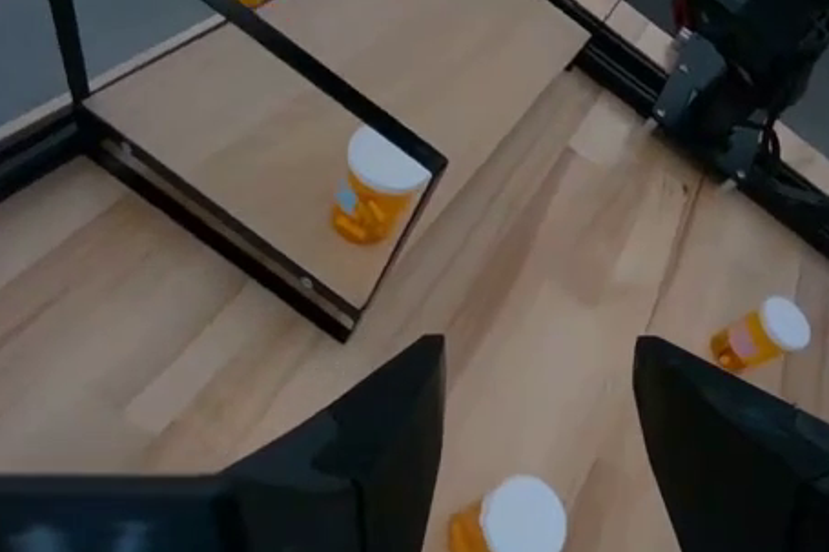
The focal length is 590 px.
How wide should I open the fingers to get around the orange medicine bottle near [767, 334] (cm)? The orange medicine bottle near [767, 334]: about 4.1 cm.
What's the real length of the orange medicine bottle near [767, 334], longest dimension (cm)? It's about 7.5 cm long.
Hey, which is nearer the camera, the white cap near [523, 516] or the orange medicine bottle near [767, 334]? The closer one is the white cap.
How long would a straight line from the white cap near [523, 516] to the orange medicine bottle near [767, 334] be (cm)? That's roughly 26.6 cm.
